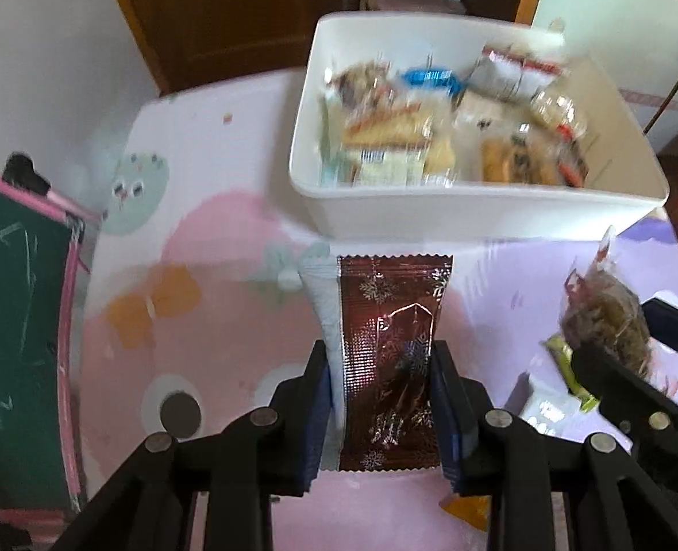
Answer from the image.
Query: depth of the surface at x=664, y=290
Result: approximately 24.9 centimetres
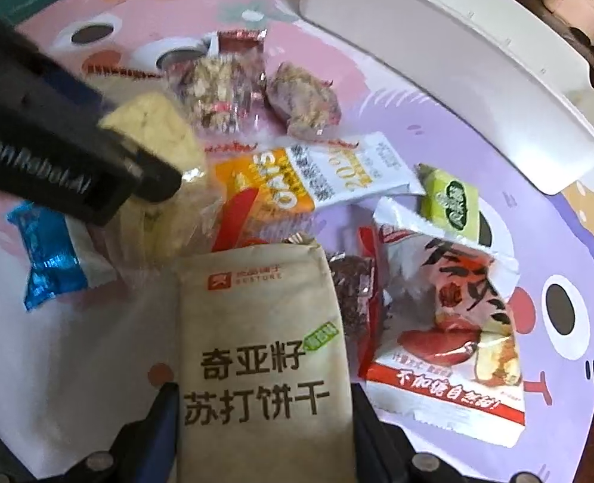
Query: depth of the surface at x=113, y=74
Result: approximately 22.8 centimetres
